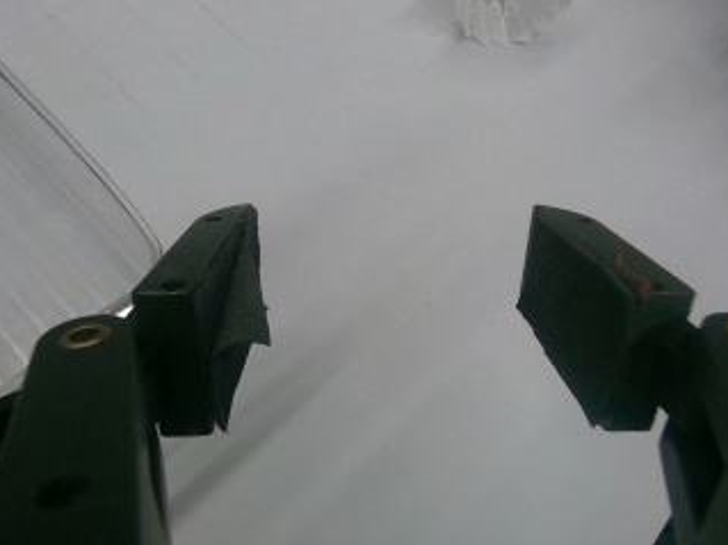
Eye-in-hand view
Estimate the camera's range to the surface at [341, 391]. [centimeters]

19 centimeters

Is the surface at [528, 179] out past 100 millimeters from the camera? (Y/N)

Y

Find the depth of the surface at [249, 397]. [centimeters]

18 centimeters

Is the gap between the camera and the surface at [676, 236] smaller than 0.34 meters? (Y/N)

Y

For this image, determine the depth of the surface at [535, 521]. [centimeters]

18 centimeters

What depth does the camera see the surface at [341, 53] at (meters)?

0.25 meters

